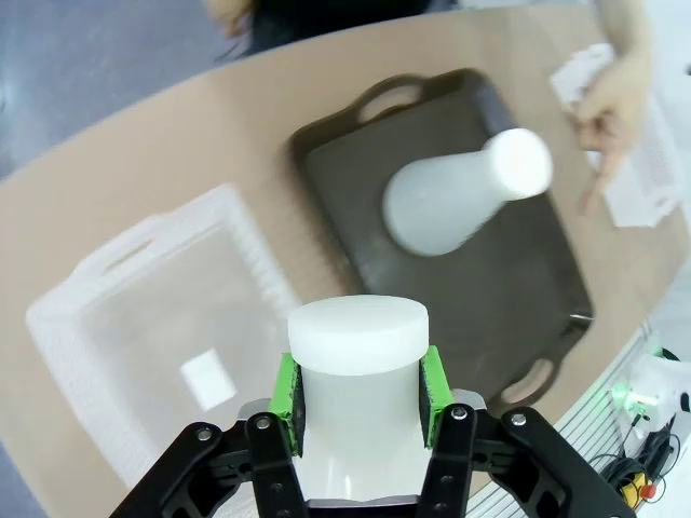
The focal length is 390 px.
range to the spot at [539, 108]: 50.3cm.
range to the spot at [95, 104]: 106.3cm.
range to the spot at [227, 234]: 36.9cm.
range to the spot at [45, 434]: 29.4cm.
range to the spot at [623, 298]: 52.5cm.
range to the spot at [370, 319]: 13.5cm.
